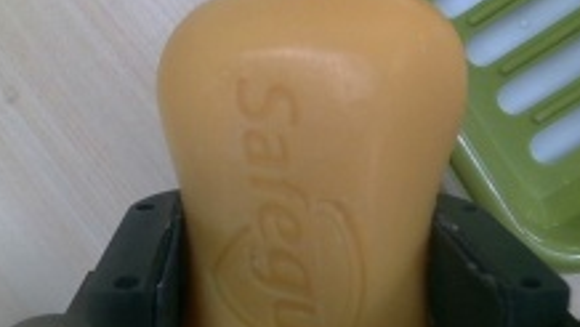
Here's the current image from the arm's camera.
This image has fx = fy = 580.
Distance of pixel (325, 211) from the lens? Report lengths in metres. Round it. 0.07m
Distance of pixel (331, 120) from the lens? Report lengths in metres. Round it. 0.07m
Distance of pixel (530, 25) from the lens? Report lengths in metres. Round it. 0.18m
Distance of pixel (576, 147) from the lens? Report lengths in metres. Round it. 0.18m
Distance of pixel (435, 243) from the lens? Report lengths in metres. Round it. 0.09m
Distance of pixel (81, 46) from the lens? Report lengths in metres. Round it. 0.20m
